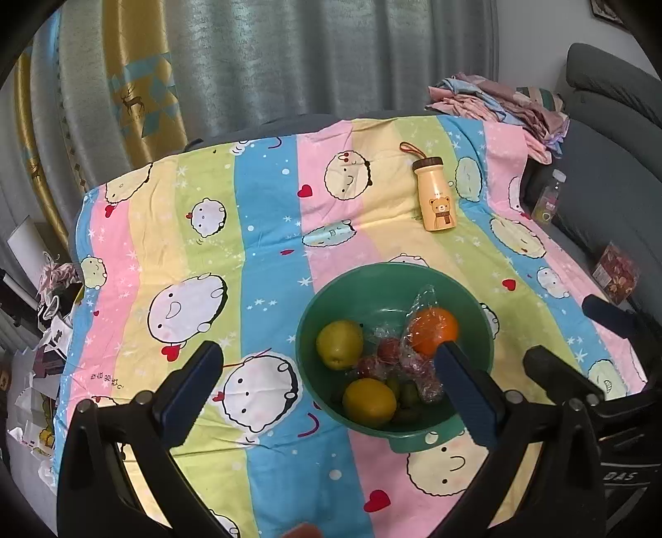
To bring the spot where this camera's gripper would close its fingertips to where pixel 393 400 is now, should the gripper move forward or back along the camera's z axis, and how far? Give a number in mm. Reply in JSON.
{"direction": "forward", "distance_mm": 95}

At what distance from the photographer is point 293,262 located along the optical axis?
1.455 ft

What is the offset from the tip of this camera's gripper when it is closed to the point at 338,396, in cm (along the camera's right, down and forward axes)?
(0.8, 10.7, 13.1)

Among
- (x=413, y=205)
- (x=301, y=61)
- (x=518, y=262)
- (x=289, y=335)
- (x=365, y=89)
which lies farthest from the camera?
(x=365, y=89)

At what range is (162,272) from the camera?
0.441 metres

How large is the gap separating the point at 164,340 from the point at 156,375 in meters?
0.065

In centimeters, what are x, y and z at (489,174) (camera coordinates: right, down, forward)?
(38.8, -23.9, 50.7)

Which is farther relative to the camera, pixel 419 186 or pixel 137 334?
pixel 419 186

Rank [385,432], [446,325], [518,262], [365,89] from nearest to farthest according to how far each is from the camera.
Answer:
[385,432] < [446,325] < [518,262] < [365,89]

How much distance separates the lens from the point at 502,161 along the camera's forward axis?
1.573 ft

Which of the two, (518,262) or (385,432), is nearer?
(385,432)

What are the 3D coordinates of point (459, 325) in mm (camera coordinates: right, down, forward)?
(155, 67, 277)

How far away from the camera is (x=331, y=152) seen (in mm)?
431

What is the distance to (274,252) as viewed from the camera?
47.6 centimetres

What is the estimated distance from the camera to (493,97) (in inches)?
19.27

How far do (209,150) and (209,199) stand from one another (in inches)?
4.16

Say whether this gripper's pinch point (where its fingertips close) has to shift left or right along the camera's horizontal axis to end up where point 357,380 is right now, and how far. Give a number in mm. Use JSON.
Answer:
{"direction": "right", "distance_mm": 27}

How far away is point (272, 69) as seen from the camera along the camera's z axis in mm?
611

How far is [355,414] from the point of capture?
8.67 inches

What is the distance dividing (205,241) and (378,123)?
413 millimetres

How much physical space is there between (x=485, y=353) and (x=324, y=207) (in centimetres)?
36.0

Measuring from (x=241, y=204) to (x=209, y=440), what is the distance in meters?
0.391

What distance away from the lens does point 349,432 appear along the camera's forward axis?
0.237 metres

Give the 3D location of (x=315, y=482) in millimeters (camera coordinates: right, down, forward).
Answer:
(-18, 221, 196)

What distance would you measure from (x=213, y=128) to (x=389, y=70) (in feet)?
2.247

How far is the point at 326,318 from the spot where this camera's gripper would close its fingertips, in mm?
169

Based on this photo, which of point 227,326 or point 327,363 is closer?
point 327,363
